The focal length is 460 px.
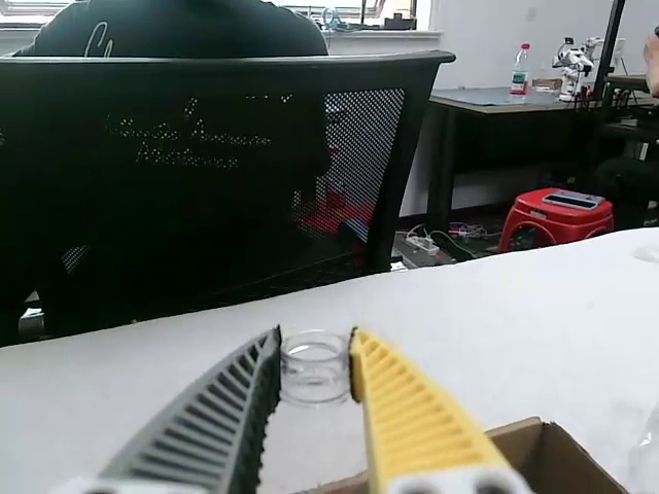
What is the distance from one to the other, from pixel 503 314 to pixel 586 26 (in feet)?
7.380

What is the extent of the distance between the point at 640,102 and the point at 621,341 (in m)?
1.649

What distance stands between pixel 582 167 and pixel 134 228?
1.797m

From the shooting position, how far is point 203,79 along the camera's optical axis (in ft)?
1.324

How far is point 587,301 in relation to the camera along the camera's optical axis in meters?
0.388

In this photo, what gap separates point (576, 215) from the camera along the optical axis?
4.532ft

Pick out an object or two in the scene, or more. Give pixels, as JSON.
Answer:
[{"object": "clear bottle", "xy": [314, 375]}, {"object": "black mesh chair", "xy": [205, 174]}]

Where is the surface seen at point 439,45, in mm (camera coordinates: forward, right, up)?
(1958, 454, 849)

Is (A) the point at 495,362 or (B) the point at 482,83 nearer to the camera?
(A) the point at 495,362

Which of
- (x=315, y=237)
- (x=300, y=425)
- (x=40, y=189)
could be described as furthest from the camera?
(x=315, y=237)

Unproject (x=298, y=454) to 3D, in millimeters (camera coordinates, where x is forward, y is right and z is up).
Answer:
(253, -18, -112)

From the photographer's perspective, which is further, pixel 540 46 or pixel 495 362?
pixel 540 46

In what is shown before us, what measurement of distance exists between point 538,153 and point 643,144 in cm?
59.4

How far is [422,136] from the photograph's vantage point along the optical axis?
2091 millimetres

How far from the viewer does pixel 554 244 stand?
4.751 ft

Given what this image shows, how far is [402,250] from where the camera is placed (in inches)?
80.05

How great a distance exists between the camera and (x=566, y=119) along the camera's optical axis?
2010 mm

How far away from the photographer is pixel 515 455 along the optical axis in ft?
0.655
